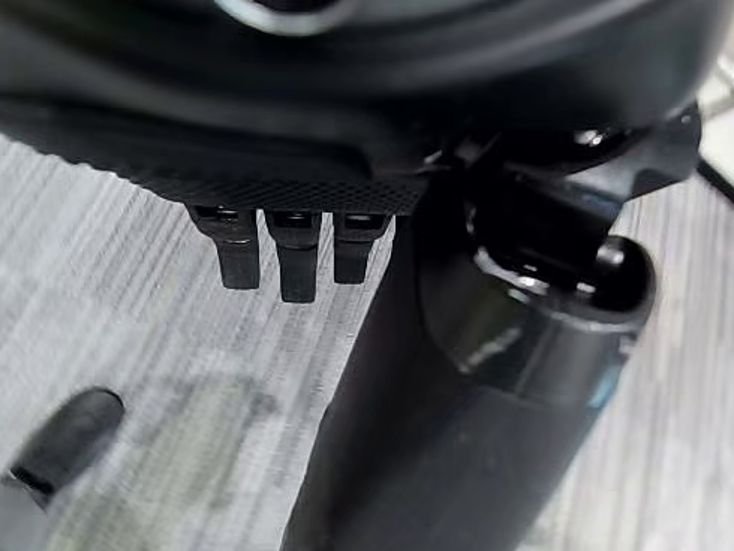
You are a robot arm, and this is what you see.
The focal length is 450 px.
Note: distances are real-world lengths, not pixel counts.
* **dist the point at x=373, y=454 to the point at x=710, y=402:** 52 in.
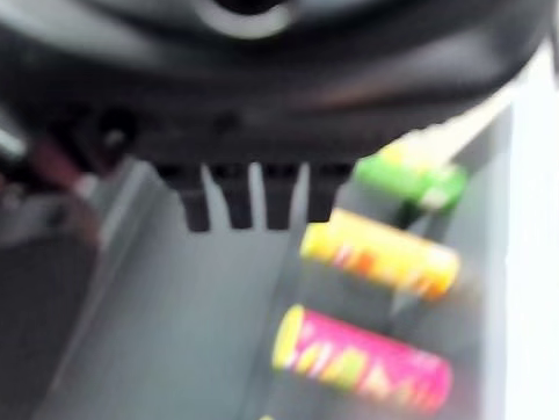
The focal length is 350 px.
* **dist the point at x=270, y=287 to the point at x=197, y=359:** 6 in.
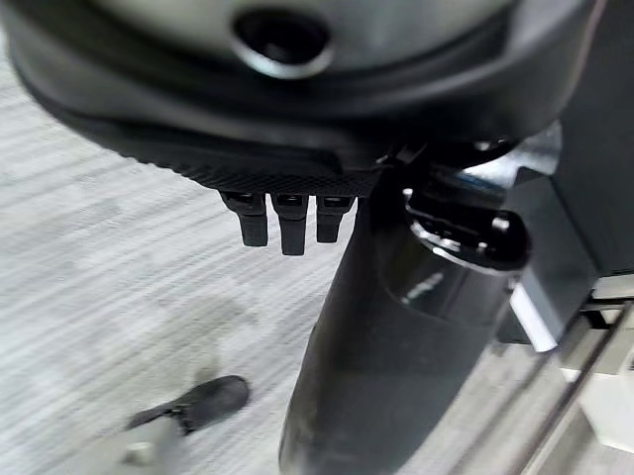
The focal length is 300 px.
* **dist the point at x=197, y=450 to the point at x=493, y=194:** 26 in.
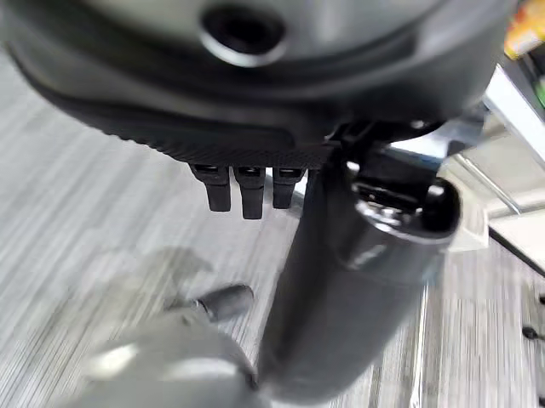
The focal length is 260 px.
* **dist the point at x=261, y=303 to the point at x=310, y=276:** 26 in.
